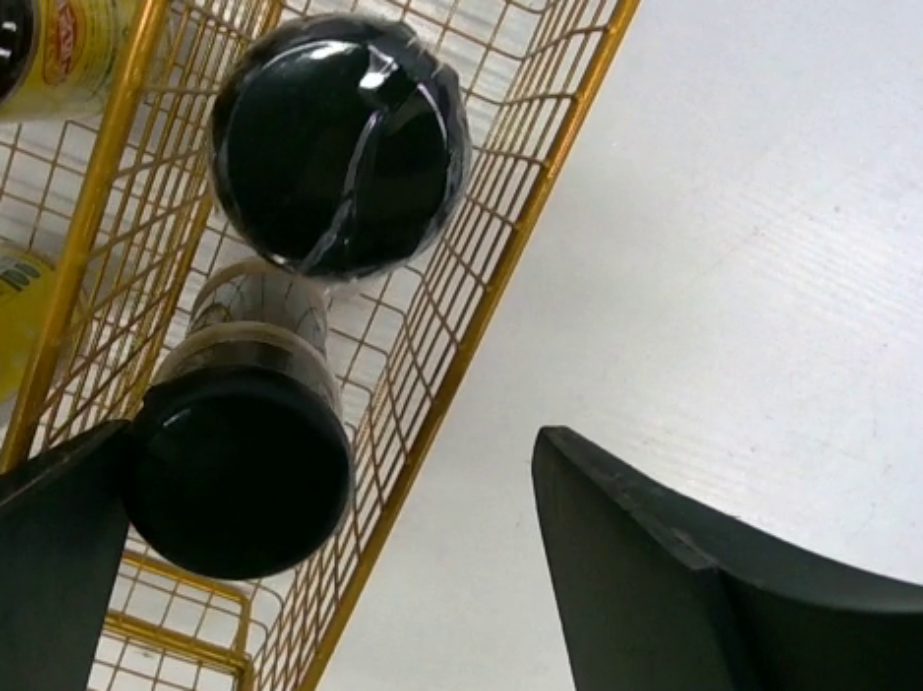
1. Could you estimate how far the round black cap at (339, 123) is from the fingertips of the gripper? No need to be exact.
~6 centimeters
